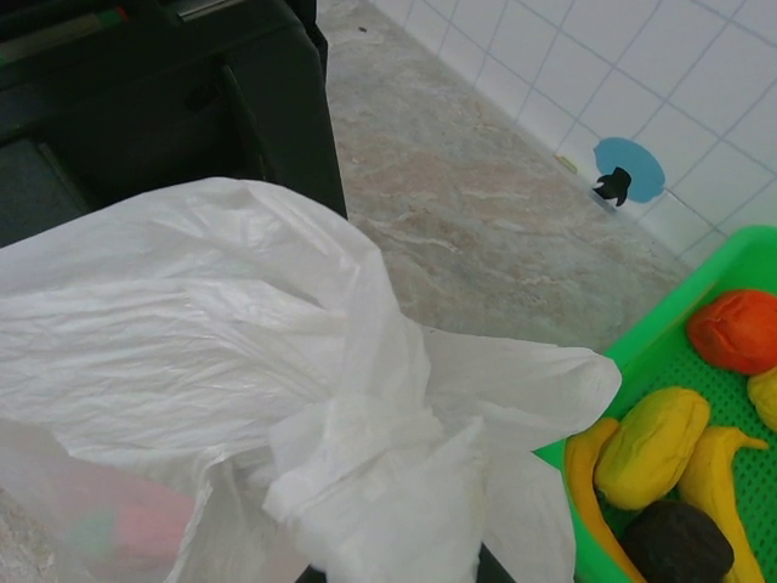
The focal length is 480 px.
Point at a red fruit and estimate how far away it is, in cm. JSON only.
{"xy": [732, 333], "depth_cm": 39.1}
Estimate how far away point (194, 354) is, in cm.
9.9
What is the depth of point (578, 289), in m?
0.458
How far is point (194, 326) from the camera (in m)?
0.098
